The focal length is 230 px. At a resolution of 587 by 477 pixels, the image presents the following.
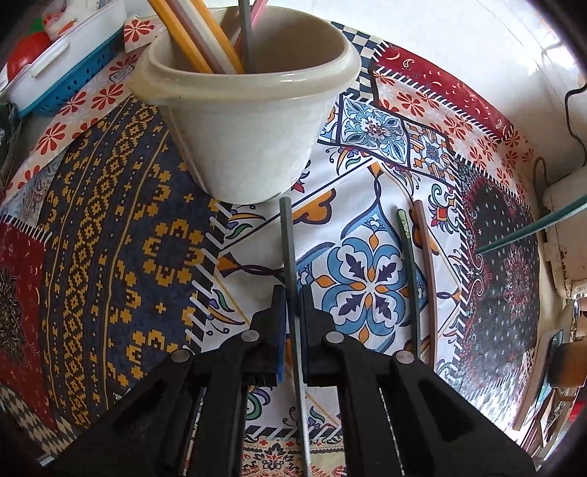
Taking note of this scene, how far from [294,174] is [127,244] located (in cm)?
11.7

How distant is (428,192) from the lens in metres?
0.17

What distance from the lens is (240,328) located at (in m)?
0.12

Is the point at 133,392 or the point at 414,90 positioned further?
the point at 414,90

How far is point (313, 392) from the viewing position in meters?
0.12

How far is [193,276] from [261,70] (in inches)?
4.80

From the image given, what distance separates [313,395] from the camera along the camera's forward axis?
4.57 inches

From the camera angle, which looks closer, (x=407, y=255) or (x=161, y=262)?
(x=161, y=262)

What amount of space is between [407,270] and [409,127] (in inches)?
5.86

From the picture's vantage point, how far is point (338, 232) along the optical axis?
0.477 ft

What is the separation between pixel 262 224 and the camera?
138 mm

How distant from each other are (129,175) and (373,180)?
18.4 cm

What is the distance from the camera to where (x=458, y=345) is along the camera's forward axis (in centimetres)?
14.1

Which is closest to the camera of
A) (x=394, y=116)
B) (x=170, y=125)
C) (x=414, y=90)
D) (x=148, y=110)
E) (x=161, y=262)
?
(x=170, y=125)

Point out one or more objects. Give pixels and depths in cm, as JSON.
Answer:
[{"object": "cream utensil cup", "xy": [243, 120], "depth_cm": 6.4}, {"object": "grey chopstick", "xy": [288, 241], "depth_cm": 13.2}, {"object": "dark green chopstick", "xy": [408, 264], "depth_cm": 14.7}]

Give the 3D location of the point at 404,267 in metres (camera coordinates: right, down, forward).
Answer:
(0.079, 0.022, 0.149)

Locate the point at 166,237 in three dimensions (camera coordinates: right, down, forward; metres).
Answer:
(-0.079, 0.000, 0.125)

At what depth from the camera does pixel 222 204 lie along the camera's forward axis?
137mm
